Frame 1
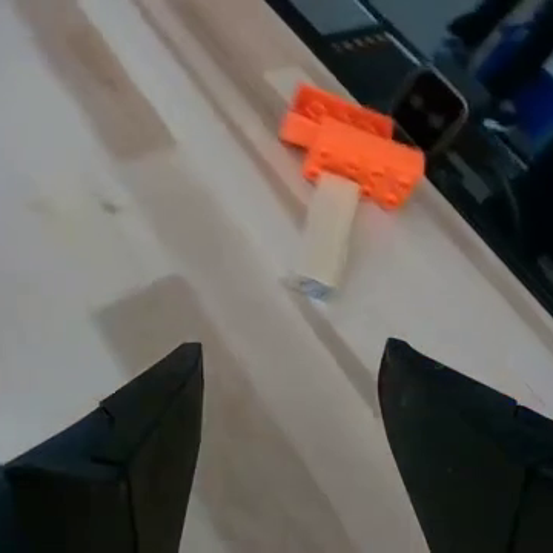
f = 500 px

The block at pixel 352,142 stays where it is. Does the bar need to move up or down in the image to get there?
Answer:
Up.
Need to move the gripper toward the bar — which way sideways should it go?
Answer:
Right.
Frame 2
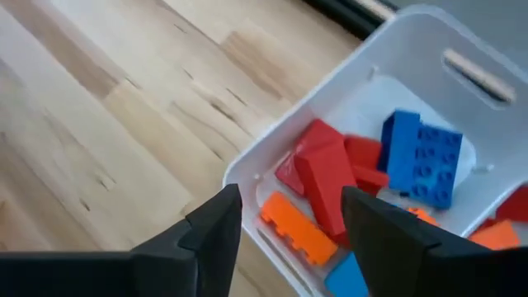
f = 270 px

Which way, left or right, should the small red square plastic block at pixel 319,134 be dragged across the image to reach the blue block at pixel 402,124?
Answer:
Right.
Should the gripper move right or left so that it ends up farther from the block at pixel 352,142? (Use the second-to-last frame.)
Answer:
Left.
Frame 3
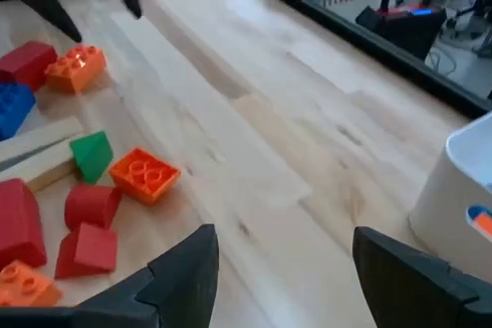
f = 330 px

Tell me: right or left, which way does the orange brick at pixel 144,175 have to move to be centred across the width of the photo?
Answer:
Right.
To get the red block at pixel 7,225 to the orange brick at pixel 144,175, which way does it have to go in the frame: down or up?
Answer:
Up.
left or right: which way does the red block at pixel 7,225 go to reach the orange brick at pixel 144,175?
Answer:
Right.
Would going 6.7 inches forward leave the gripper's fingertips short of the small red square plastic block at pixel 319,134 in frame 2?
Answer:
No.
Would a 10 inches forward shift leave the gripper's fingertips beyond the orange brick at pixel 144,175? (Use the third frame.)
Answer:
Yes.
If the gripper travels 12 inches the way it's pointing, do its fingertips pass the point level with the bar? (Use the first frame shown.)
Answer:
Yes.
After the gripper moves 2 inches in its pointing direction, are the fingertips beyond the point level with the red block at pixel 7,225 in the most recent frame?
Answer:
No.
